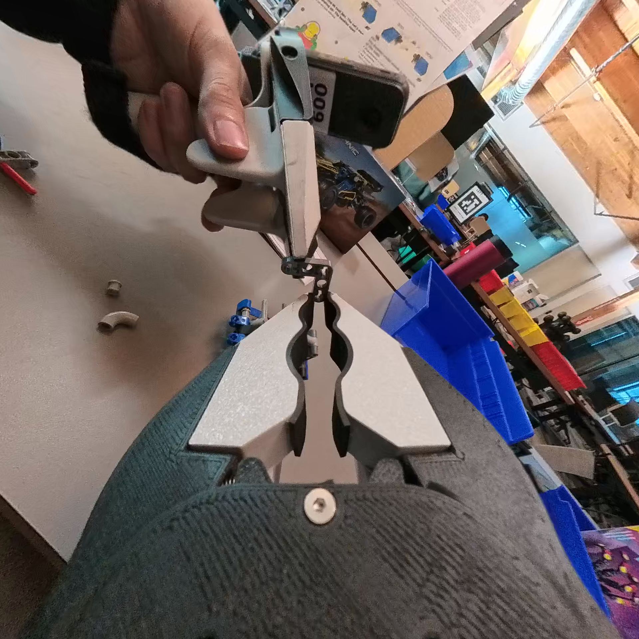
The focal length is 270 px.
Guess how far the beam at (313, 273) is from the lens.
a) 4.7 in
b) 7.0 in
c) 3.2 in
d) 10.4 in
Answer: a
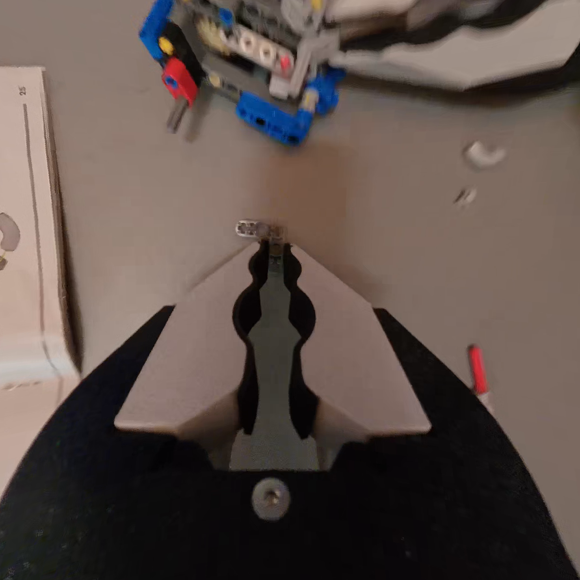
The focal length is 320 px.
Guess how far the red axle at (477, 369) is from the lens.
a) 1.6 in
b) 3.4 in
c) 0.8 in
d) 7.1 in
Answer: d
